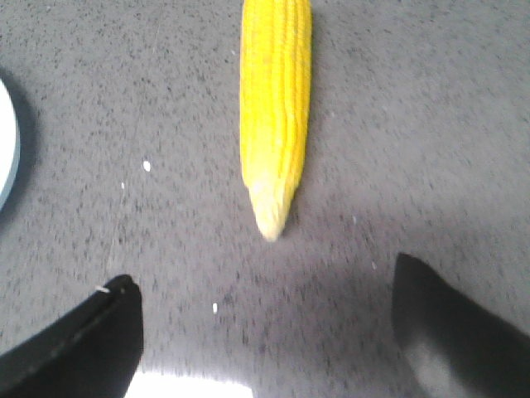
<question>If the jaws kept going straight ahead, would they pass within 0.04m of the corn seen at (277, 25)? Return a boolean.</question>
<answer>False</answer>
<question>Given the gripper's current pointing direction, how far ahead of the fingertips is the corn seen at (277, 25)? Answer in m.</question>
<answer>About 0.199m.</answer>
